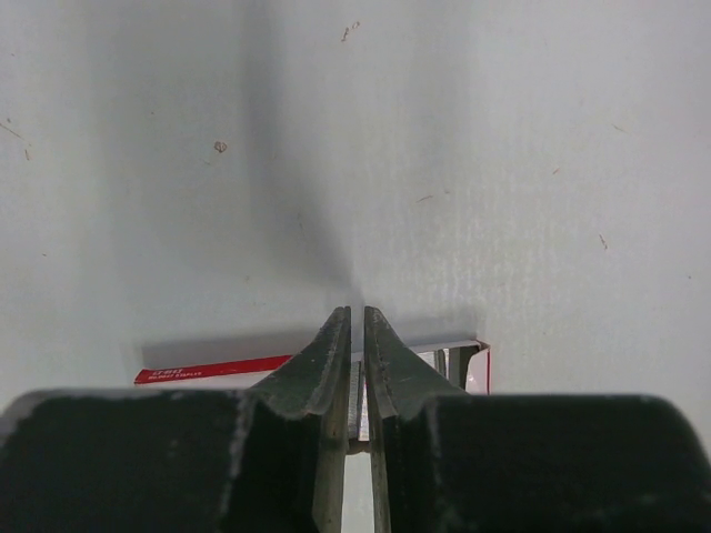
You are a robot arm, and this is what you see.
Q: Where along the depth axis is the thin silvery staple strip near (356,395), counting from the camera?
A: 6.4in
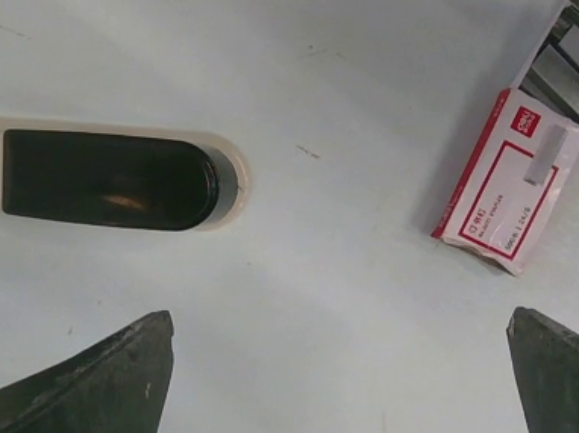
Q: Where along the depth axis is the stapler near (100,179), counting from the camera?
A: 7.0in
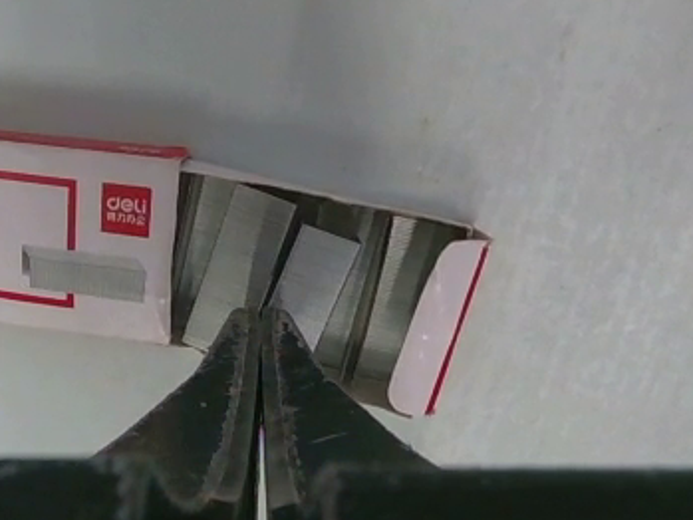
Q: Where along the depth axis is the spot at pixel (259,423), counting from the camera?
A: 3.7in
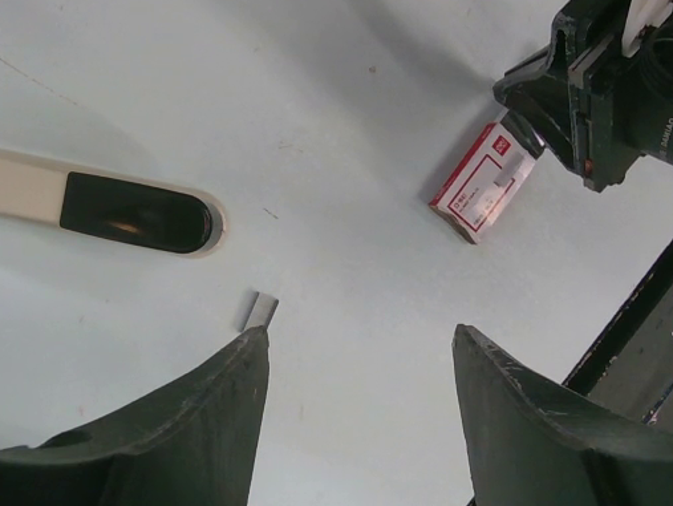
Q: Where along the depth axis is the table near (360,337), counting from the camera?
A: 12.5in
